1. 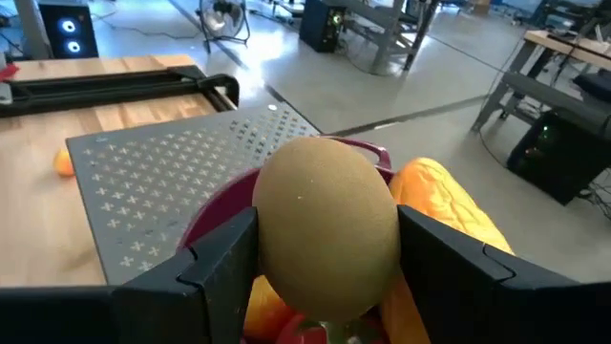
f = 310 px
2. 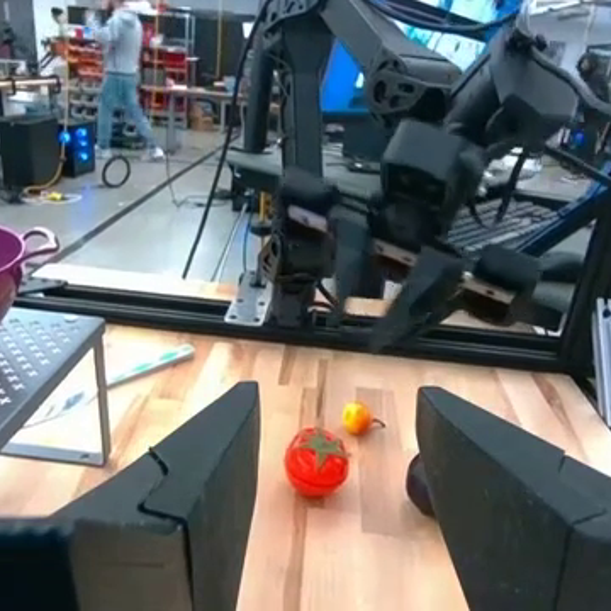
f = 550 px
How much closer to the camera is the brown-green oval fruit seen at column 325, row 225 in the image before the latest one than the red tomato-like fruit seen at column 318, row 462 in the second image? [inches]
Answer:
13.9
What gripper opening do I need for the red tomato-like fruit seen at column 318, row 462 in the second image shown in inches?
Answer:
2.1
